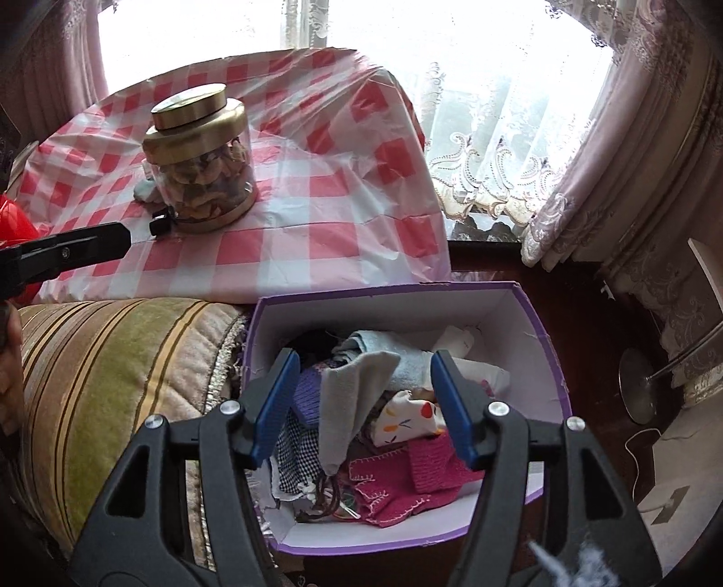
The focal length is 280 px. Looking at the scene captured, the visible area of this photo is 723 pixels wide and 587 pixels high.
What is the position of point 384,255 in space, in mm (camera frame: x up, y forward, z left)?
(29, 314, -21)

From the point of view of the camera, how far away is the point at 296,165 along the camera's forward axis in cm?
41.3

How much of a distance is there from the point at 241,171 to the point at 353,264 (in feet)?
0.611

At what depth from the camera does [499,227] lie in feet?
3.942

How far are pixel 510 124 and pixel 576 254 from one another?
74.8 cm

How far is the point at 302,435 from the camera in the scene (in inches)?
9.94

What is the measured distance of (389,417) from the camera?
23.9 centimetres

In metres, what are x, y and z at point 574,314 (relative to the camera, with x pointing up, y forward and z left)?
(-0.163, 1.068, -1.012)

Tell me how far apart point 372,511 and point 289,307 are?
0.748ft

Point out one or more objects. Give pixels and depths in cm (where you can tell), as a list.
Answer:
- striped cushion (112, 361)
- grey cloth (344, 406): 20.8 cm
- pink knit (407, 478): 24.4 cm
- purple box (384, 289): 28.2 cm

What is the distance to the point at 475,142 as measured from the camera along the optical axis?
821 millimetres

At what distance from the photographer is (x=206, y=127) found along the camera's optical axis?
22.1cm

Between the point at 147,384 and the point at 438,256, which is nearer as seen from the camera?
the point at 147,384

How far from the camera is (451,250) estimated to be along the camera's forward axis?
118.7 centimetres

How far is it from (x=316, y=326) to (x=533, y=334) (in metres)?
0.255

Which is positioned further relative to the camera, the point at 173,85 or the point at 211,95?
the point at 173,85

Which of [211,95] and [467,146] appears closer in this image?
[211,95]

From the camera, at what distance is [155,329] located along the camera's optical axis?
6.86 inches
